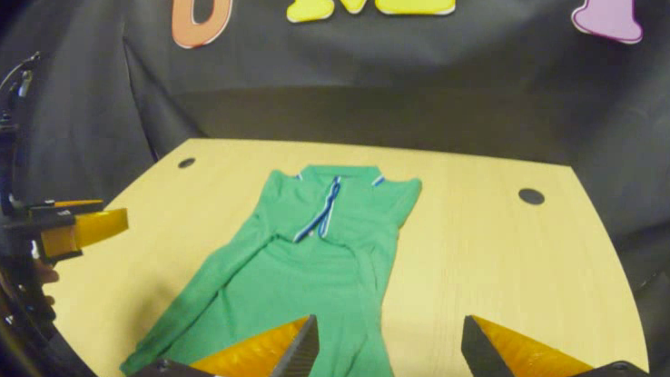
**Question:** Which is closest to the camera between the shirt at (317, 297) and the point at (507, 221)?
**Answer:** The closer one is the shirt at (317, 297).

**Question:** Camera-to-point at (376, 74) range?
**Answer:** Maybe 0.539m.

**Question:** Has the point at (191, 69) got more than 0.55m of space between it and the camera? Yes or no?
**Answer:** yes

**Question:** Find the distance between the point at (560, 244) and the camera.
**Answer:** About 0.347m.

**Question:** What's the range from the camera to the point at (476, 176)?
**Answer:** Somewhere near 0.542m.

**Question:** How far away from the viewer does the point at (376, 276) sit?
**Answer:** About 0.366m.

